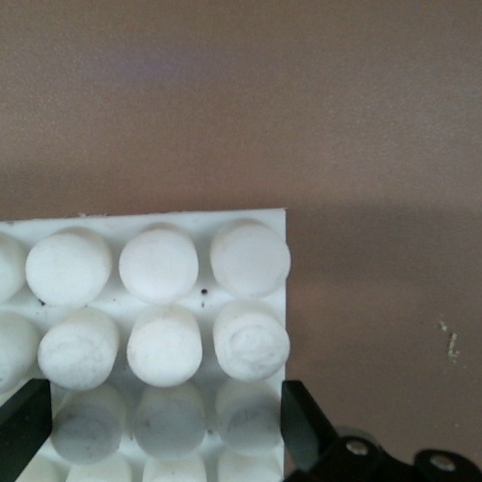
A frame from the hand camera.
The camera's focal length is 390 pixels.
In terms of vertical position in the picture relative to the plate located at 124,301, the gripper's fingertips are further down.
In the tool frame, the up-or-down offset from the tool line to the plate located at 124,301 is 0.04m up.
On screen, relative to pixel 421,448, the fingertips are higher.
